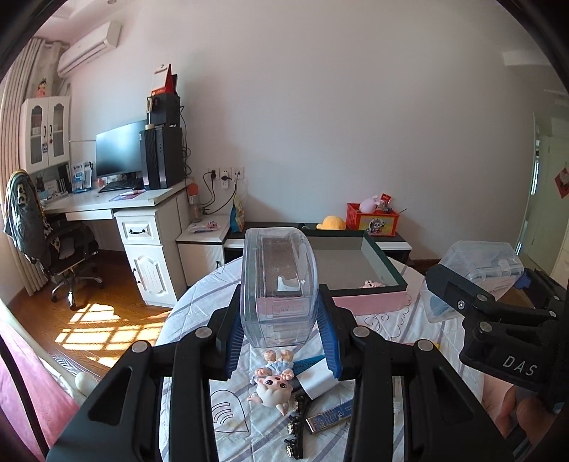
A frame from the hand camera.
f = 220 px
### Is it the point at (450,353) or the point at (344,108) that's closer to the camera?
point at (450,353)

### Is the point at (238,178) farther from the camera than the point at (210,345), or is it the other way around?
point at (238,178)

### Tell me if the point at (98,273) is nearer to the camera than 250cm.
Yes

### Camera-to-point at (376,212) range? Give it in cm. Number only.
136

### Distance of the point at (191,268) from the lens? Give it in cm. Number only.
131

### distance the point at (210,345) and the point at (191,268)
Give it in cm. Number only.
136

